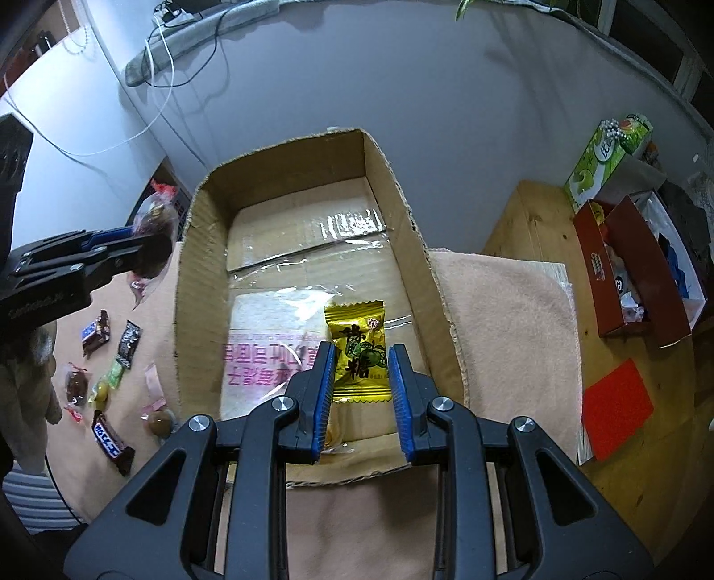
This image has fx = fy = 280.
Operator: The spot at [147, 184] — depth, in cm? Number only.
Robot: 56.1
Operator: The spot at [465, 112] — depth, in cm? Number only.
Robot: 44.8
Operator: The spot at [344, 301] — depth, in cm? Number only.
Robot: 21.6
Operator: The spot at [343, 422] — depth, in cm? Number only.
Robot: 17.1
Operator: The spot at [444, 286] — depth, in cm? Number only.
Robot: 21.9
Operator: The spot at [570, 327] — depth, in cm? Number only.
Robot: 18.4
